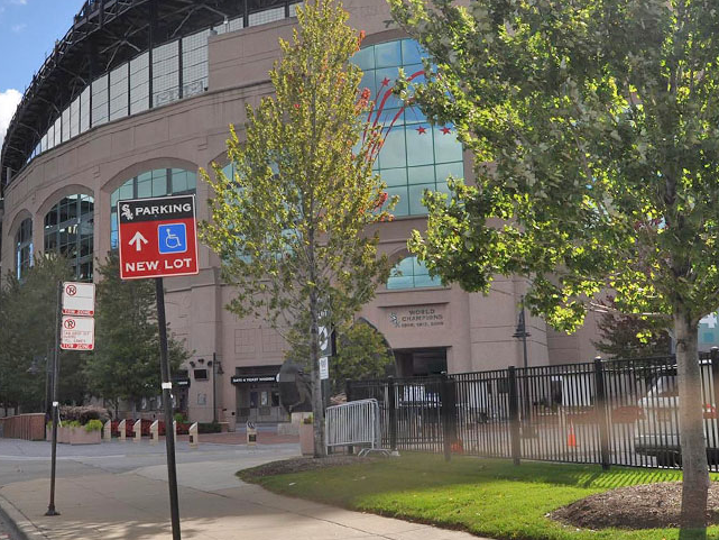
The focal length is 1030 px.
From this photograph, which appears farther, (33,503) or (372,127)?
(372,127)

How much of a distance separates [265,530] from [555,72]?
255 inches

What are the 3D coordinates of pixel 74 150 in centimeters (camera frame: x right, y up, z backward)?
(-2015, 838, -7127)

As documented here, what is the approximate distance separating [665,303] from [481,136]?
2.61m

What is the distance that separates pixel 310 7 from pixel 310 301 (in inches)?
255

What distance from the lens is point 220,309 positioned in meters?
59.9

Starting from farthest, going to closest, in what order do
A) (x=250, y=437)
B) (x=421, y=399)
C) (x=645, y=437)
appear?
1. (x=250, y=437)
2. (x=421, y=399)
3. (x=645, y=437)

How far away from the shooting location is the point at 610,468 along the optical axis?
52.3 feet

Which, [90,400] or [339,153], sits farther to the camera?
[90,400]

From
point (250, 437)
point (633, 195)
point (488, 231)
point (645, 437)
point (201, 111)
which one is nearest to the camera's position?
point (633, 195)

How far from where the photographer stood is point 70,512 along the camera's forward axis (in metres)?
15.4

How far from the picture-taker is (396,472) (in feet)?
57.3

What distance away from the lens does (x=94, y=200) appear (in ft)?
225

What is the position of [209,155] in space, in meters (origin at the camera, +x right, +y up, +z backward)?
(-8.95, 6.81, -60.61)

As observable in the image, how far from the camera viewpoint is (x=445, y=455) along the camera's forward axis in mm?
19375

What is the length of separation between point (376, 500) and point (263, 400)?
154 feet

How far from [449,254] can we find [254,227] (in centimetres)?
968

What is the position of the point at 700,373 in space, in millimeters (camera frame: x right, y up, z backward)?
(4480, -1344, -14113)

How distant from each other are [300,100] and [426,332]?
3602 centimetres

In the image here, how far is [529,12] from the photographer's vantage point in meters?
10.4

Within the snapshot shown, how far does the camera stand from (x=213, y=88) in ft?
201

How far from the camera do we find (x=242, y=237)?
2163 centimetres

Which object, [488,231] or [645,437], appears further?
[645,437]
